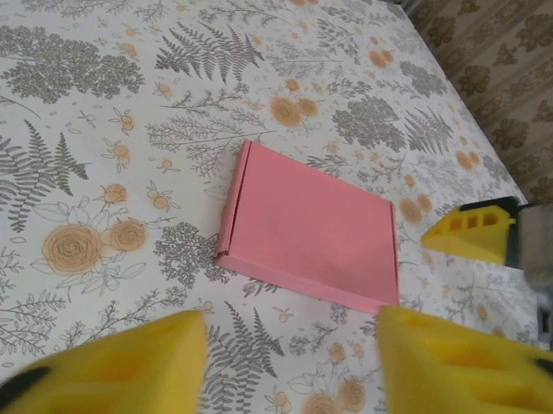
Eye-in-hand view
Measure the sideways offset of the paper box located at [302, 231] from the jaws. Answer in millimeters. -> 17 millimeters right to line up with the paper box located at [302, 231].
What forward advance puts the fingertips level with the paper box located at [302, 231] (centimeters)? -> Looks like 23.6 centimeters.
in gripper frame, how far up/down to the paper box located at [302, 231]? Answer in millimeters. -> The up/down offset of the paper box located at [302, 231] from the tool axis, in the gripper frame, is 119 millimeters down.
